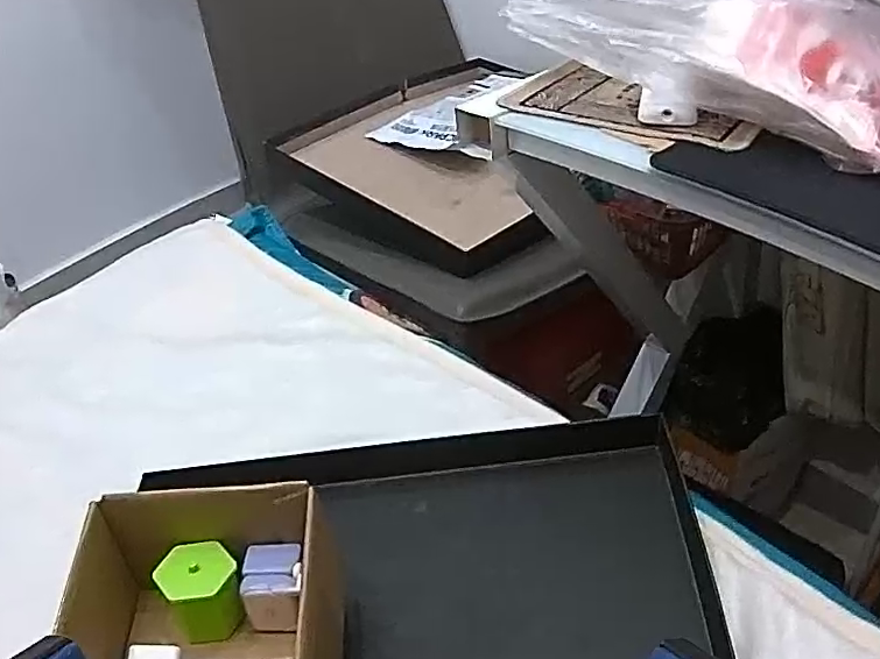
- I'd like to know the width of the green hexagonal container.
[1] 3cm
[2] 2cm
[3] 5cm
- 3
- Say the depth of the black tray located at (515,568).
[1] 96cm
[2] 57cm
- 2
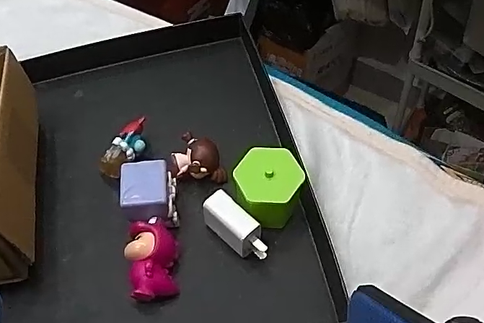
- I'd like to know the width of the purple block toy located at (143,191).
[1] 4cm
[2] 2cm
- 1
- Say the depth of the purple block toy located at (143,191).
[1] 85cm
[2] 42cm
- 2
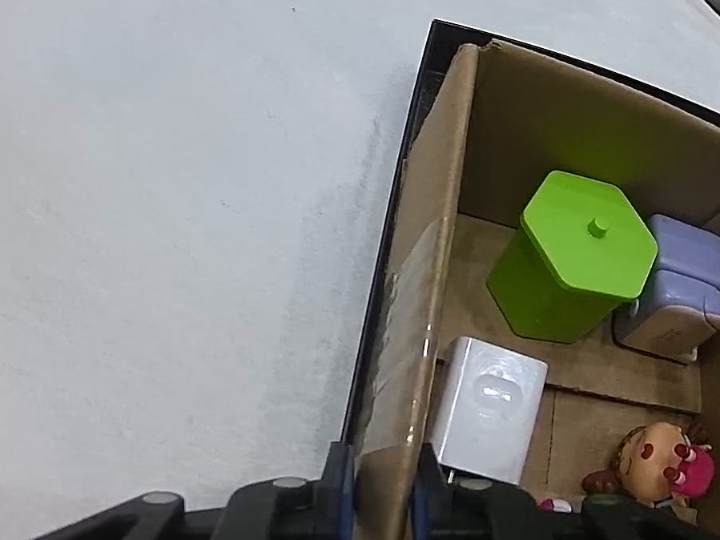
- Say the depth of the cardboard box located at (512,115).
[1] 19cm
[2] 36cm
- 1
